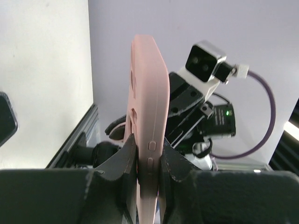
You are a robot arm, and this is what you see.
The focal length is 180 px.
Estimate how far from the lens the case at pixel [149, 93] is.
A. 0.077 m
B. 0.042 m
A. 0.077 m
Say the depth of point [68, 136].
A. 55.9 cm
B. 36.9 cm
A. 55.9 cm
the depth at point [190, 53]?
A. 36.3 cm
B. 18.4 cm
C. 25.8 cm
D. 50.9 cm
C. 25.8 cm
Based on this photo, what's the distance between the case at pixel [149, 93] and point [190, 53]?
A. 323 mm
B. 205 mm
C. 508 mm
B. 205 mm
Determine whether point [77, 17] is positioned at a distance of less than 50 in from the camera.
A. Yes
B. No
A. Yes
